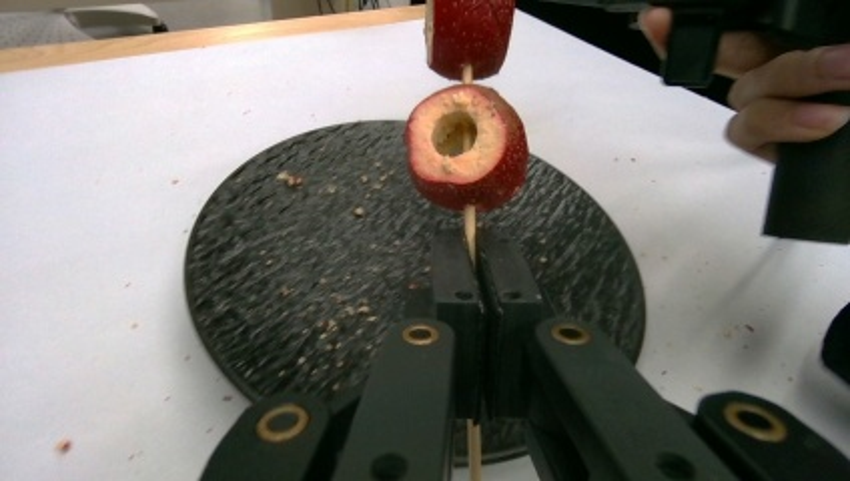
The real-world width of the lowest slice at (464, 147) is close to 3 cm.
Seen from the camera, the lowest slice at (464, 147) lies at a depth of 10 cm.
